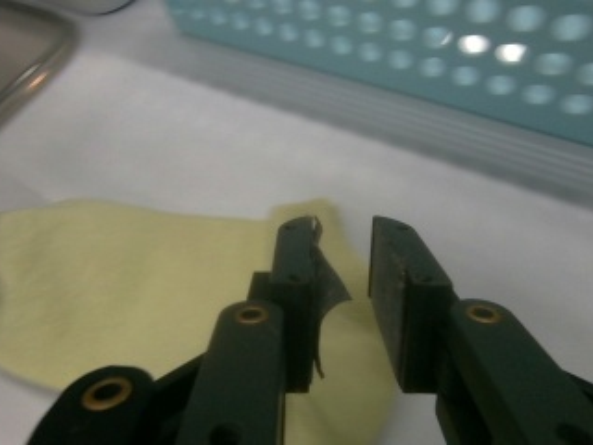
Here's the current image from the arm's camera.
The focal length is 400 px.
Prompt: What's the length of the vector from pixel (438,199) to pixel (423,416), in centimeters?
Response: Around 8.6 centimeters, point to point.

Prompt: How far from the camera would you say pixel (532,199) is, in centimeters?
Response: About 16.4 centimeters.

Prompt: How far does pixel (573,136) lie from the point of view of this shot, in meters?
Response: 0.168 meters from the camera.

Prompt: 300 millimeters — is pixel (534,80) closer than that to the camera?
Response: yes

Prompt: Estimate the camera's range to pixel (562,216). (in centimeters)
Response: Looks like 15.9 centimeters.

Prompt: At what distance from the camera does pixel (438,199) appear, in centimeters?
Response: I'd estimate 17.1 centimeters.

